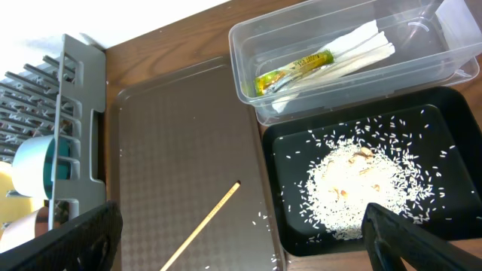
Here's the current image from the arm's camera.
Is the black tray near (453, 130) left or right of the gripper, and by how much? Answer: right 0.295 m
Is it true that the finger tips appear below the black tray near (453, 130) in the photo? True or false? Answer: true
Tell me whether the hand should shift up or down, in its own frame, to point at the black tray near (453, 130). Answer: down
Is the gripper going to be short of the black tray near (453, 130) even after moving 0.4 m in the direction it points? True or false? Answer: false
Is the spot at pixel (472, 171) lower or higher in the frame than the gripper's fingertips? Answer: higher
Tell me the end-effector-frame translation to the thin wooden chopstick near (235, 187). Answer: left 0.007 m, down 0.175 m and forward 0.256 m
